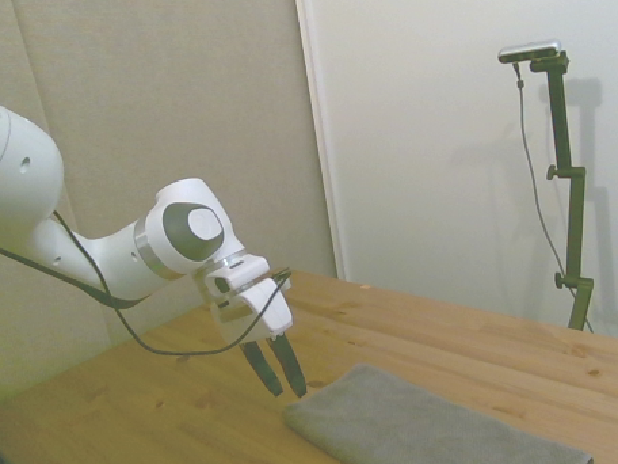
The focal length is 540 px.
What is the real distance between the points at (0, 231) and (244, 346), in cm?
40.0
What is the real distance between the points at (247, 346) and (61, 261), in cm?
30.3
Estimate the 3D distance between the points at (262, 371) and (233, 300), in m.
0.15
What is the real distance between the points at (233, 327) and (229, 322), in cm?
1.1
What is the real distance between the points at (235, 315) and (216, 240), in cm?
14.5
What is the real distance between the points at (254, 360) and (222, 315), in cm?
8.4
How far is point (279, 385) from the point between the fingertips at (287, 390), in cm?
4.0
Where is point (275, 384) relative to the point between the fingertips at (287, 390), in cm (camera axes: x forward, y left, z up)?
3.3, 2.3, -0.3
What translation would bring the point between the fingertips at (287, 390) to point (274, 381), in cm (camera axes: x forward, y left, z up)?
3.3, 2.5, 0.2
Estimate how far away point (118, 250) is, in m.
0.68
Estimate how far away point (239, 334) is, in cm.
80.7
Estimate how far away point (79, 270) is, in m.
0.66
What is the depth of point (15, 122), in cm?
49.5
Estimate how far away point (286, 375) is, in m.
0.76
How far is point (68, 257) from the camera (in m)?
0.64
